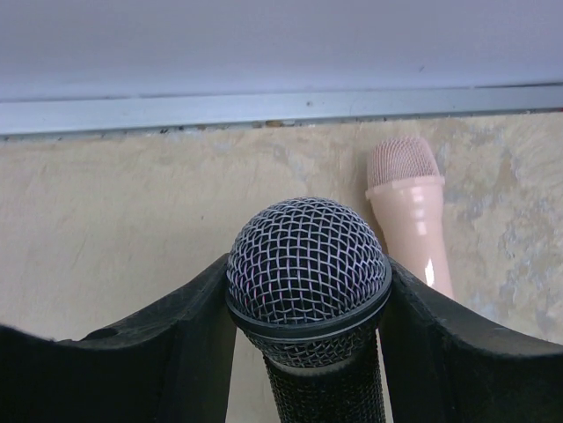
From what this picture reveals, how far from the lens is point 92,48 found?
217 millimetres

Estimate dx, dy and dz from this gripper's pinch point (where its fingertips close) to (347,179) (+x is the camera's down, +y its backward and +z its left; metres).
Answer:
(-0.050, -0.116, -0.036)

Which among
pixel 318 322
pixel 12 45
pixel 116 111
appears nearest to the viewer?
pixel 318 322

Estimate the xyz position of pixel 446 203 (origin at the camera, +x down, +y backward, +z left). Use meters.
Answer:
(-0.006, -0.273, -0.122)

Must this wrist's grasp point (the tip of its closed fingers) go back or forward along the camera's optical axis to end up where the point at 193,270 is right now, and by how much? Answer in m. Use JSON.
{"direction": "forward", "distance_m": 0.085}

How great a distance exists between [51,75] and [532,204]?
34.6cm

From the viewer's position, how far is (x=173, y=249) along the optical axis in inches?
9.20

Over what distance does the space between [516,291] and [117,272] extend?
27.1cm

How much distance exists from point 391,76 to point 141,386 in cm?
28.2

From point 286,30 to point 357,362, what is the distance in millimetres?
185

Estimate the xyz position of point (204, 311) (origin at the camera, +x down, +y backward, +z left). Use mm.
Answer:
(25, -97, 19)

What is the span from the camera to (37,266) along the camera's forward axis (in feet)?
0.721

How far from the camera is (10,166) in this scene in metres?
0.230

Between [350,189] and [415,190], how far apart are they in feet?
0.171

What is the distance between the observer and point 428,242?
223mm

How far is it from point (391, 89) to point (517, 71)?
0.374 feet

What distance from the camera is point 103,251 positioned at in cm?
22.7

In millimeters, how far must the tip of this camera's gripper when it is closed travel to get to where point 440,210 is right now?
123

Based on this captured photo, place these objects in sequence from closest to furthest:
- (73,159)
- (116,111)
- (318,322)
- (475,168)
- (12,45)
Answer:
1. (318,322)
2. (12,45)
3. (73,159)
4. (116,111)
5. (475,168)

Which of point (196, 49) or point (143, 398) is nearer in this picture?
point (143, 398)

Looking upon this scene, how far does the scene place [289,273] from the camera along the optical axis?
102mm

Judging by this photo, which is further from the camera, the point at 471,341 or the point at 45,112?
the point at 45,112

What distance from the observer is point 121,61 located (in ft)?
0.756

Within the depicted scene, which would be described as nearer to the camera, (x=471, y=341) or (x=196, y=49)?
(x=471, y=341)

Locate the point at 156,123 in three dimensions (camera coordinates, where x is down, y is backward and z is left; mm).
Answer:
(-58, -262, 83)

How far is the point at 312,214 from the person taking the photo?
0.113 meters

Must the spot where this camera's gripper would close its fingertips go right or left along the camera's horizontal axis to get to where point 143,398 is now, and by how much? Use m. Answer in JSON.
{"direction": "left", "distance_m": 0.033}
